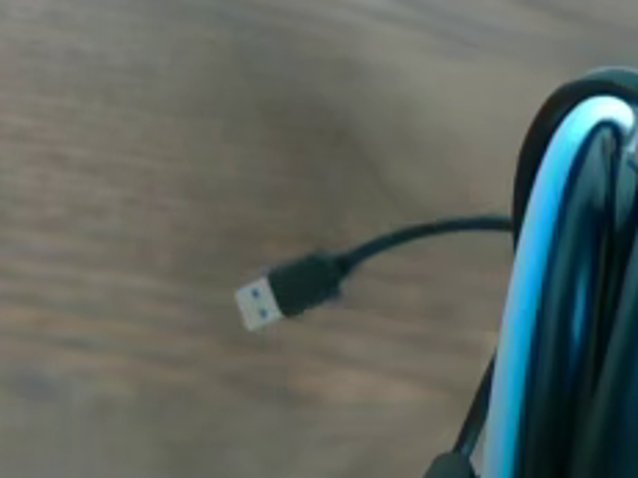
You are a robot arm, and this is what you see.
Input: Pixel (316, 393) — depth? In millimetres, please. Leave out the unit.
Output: 408
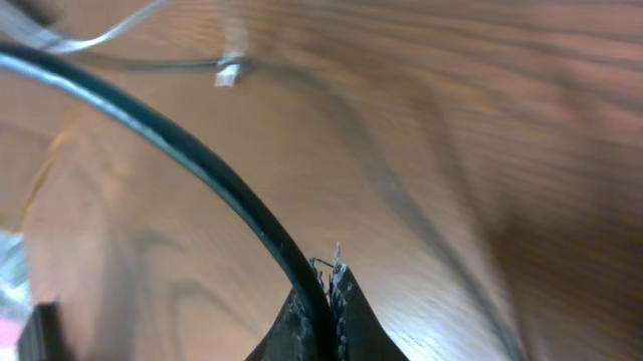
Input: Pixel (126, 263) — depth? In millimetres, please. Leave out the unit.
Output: 350
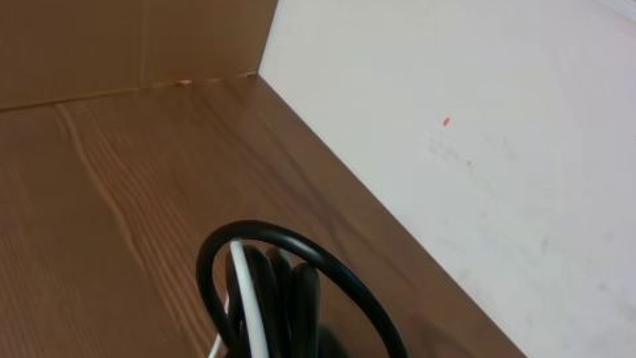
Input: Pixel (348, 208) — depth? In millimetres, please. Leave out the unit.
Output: 616
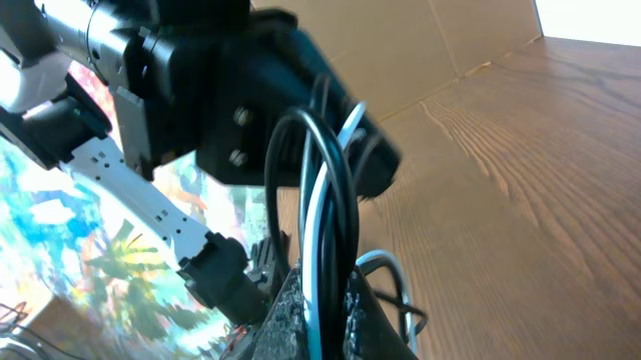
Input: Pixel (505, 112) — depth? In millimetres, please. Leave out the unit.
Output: 629
